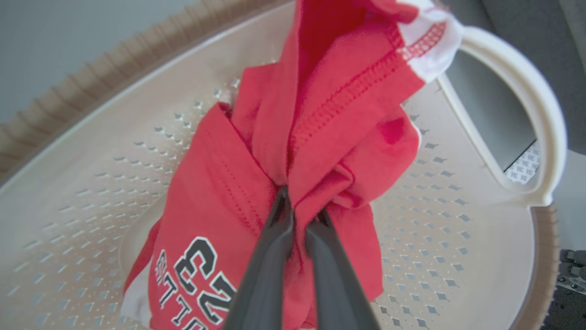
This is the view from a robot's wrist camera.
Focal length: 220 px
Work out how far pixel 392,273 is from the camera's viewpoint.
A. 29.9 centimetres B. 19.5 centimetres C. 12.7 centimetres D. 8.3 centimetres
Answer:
B.
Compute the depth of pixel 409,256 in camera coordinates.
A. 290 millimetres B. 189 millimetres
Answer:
B.
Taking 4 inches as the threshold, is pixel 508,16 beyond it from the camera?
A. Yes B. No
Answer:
A.
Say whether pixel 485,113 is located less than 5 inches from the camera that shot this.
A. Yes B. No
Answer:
B.
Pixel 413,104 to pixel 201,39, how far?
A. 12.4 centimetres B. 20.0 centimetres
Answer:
A.
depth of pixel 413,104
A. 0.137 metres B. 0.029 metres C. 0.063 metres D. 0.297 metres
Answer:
A.
